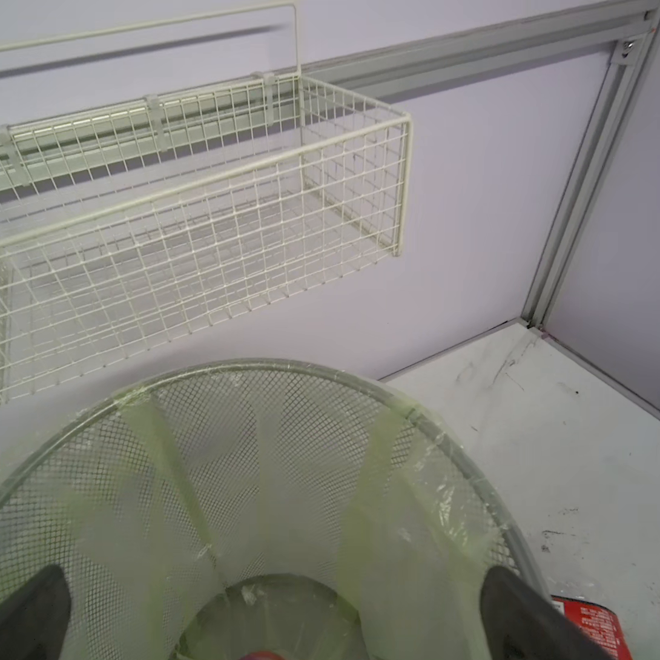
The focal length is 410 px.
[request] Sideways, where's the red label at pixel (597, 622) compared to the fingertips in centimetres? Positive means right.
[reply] 26.9
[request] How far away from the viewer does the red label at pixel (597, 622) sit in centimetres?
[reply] 34.4
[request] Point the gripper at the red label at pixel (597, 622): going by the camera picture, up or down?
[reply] down
